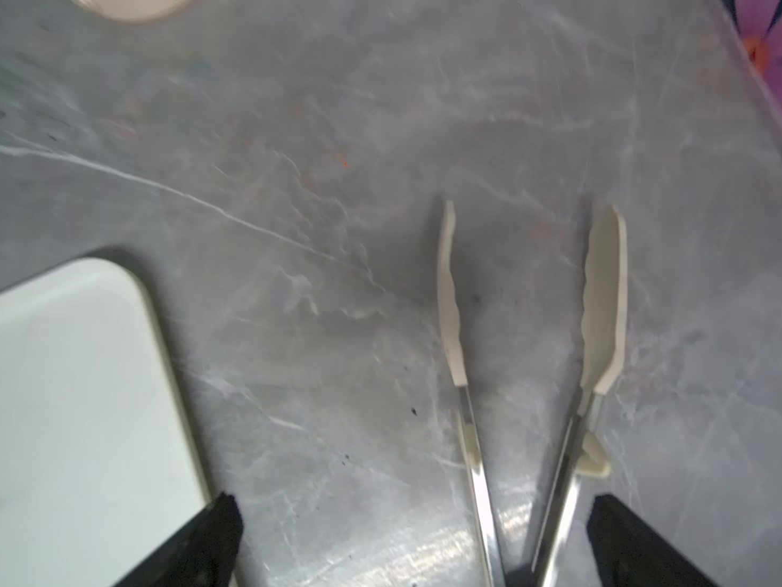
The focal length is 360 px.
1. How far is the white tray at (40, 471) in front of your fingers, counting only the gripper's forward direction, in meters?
0.091 meters
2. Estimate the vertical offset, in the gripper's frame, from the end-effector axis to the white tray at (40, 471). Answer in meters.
down 0.090 meters
